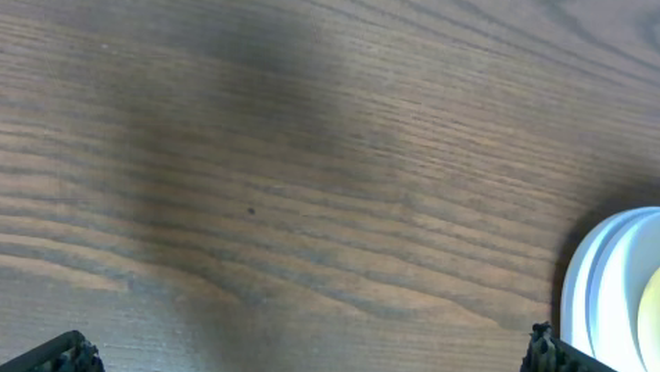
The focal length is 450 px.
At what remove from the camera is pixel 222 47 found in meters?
0.28

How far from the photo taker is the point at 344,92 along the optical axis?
0.29m

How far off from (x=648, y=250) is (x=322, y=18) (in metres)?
0.25

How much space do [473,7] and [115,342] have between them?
321 millimetres

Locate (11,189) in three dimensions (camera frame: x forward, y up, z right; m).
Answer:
(0.228, -0.002, -0.166)

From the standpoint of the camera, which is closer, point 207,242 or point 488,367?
point 207,242

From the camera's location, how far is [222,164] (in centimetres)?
26.0

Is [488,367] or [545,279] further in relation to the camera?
[545,279]

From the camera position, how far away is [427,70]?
313 millimetres

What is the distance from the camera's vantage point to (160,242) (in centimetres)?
24.1

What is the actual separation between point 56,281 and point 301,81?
179 millimetres

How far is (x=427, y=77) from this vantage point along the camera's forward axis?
0.31 metres

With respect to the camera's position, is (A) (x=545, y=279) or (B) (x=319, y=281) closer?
(B) (x=319, y=281)

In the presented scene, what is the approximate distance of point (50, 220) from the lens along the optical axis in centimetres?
22.9

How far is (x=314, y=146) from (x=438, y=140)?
3.35 inches

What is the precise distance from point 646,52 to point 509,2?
126mm

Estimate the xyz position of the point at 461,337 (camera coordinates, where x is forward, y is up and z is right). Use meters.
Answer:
(0.272, -0.092, 0.079)

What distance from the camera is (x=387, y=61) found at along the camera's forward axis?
12.06 inches

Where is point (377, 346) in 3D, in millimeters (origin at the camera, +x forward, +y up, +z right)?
(258, -93, 27)

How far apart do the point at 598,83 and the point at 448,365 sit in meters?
0.24

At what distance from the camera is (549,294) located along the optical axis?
29.6 centimetres
